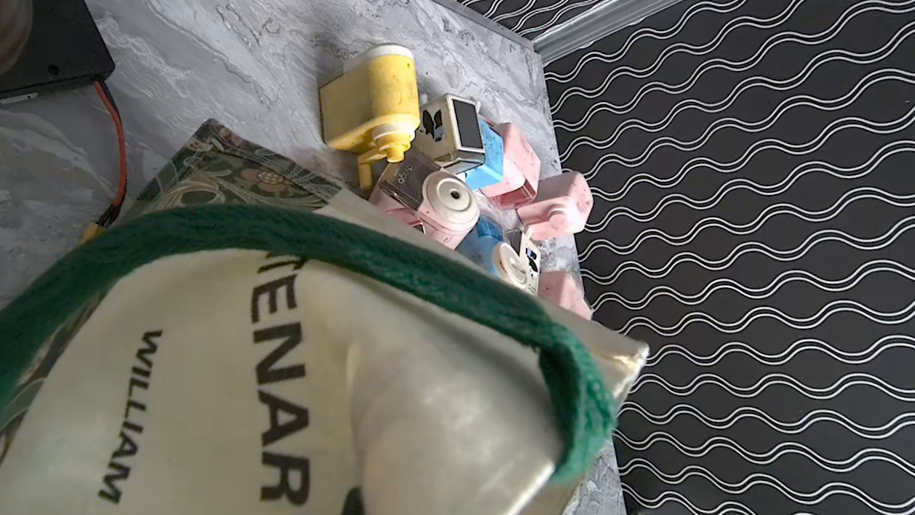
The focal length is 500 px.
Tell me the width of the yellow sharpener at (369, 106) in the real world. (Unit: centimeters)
8.9 cm
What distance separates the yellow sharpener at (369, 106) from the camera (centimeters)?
40.5 cm
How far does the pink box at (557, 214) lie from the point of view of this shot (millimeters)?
642 mm
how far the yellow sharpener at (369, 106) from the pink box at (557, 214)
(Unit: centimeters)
33.8 cm
